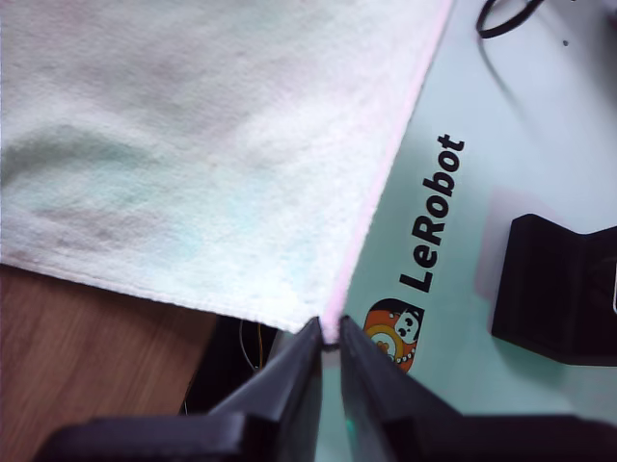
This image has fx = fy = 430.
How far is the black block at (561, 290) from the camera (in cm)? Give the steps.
True size ≈ 8.6 cm
Opposite edges: (552, 358), (570, 230)
Apparent size = √((570 - 552)² + (358 - 230)²) = 129 px
Distance = focal length × true size / apparent size = 430 × 8.6 / 129 = 28.7 cm
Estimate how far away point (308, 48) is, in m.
0.228
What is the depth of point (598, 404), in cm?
29.8
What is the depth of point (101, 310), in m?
0.223
